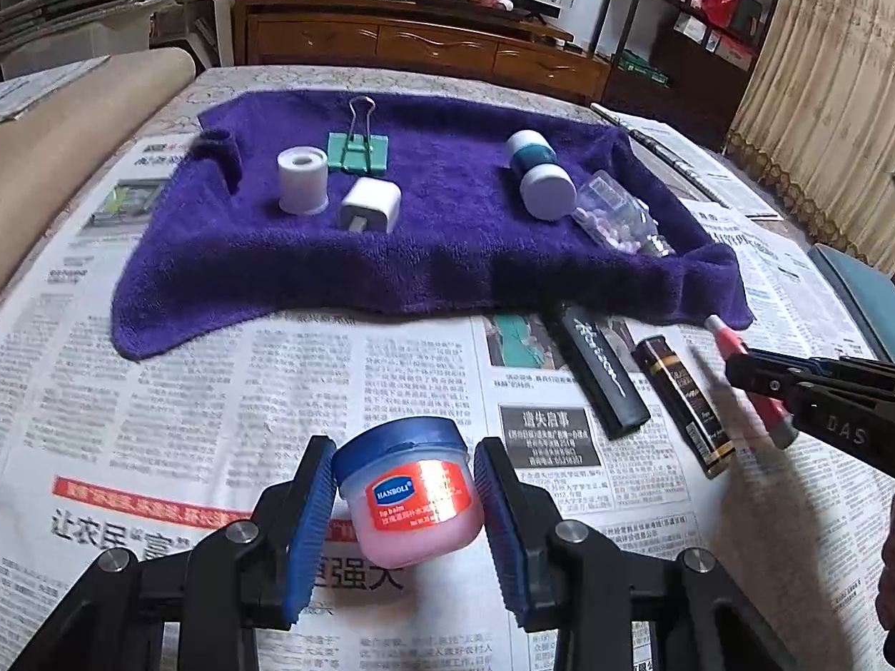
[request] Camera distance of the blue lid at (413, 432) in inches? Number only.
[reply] 4.3
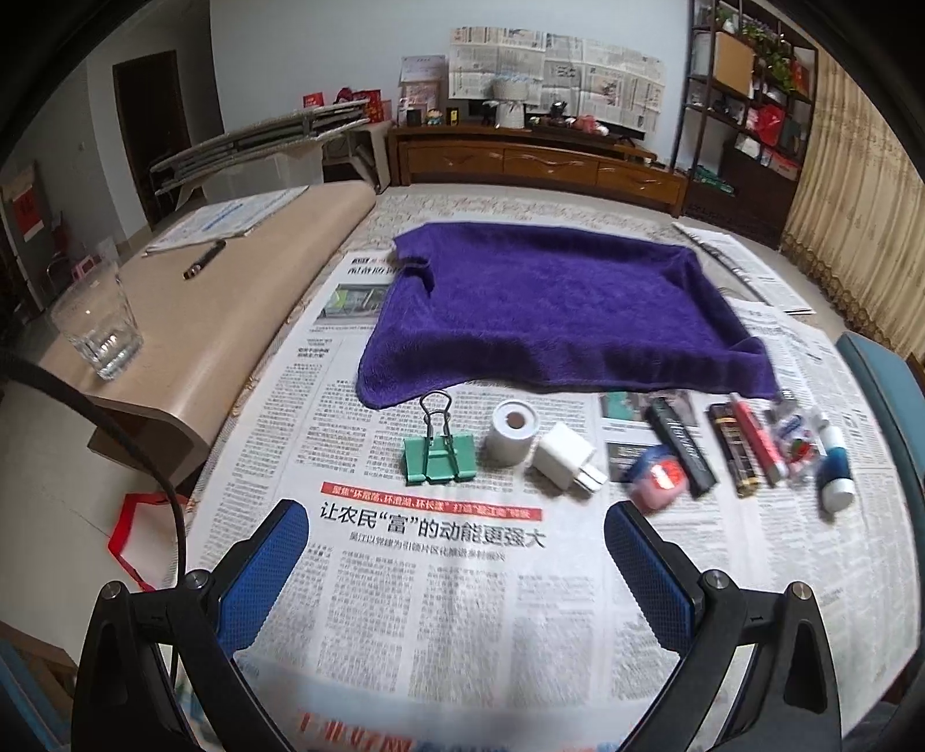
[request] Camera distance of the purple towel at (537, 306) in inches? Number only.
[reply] 12.4
